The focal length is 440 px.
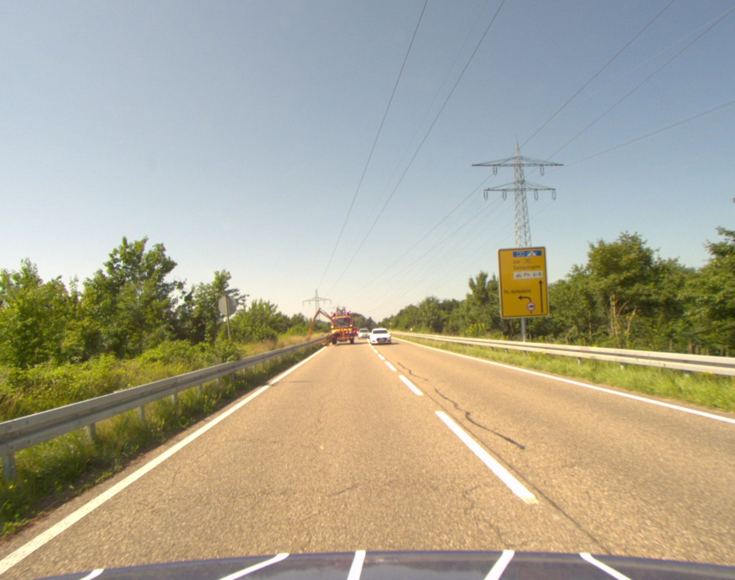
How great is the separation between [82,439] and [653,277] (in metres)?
24.9

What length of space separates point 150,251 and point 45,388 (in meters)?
32.0

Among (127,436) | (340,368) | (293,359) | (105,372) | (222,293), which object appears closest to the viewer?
(127,436)

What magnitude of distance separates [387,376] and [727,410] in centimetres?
923

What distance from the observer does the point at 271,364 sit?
17.2 meters

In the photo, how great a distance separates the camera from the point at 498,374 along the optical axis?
1381cm

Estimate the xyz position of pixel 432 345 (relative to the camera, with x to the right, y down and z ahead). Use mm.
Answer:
(4723, 4203, 32172)

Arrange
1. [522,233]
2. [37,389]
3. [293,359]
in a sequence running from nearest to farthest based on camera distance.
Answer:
1. [37,389]
2. [293,359]
3. [522,233]

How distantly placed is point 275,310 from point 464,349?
4327 centimetres

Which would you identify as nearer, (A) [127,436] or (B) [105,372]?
(A) [127,436]

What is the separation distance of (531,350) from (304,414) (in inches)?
394

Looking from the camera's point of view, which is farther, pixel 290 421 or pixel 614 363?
pixel 614 363

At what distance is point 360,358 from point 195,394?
14100 mm

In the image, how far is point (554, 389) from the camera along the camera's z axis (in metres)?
10.2

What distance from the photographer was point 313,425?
739 cm

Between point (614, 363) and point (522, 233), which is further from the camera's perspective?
point (522, 233)

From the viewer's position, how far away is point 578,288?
29.7 meters

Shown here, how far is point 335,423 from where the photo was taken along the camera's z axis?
743cm

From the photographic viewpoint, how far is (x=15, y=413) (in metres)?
8.41

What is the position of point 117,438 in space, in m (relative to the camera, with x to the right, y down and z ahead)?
(-3.32, 1.97, 5.56)

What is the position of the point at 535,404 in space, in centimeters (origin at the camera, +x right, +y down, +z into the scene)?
(336, 231, 865)

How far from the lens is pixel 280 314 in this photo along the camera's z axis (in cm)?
6444

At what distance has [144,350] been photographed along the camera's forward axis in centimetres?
2058
